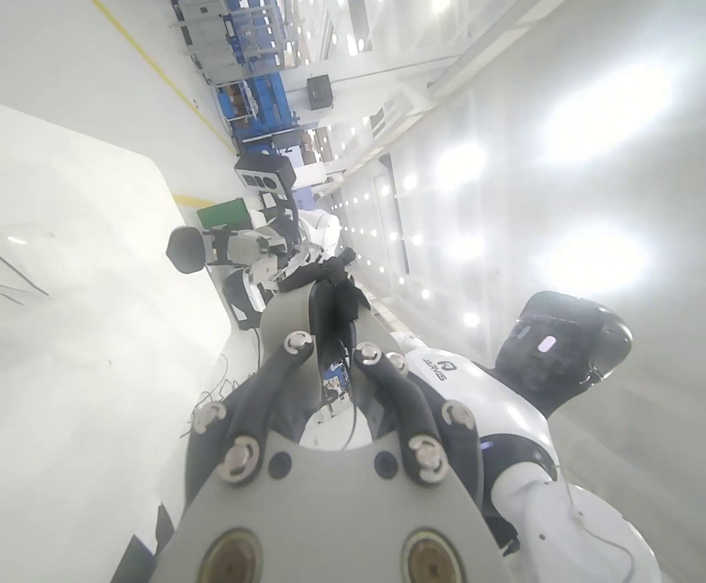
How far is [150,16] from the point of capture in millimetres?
2817

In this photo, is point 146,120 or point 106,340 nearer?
point 106,340

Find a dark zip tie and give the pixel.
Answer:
(337, 276)

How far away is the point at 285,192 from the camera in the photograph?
30.1cm

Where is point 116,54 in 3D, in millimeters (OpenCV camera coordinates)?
(-1767, -1854, 1945)

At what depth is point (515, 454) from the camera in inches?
14.69

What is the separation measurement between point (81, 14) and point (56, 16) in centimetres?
36.6

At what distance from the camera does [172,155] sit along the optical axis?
2.418m

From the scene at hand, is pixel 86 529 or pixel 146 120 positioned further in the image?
pixel 146 120

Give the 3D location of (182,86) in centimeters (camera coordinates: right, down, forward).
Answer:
(-203.9, -262.5, 319.3)

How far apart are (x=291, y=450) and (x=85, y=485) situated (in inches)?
17.67

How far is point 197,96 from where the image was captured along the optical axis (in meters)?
3.773

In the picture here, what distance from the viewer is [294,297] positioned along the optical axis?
4.90 inches

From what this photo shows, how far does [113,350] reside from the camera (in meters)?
0.411

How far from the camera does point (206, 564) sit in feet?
0.144

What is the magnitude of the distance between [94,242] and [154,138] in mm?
2445

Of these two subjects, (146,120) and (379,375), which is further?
(146,120)

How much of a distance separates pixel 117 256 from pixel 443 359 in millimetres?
684
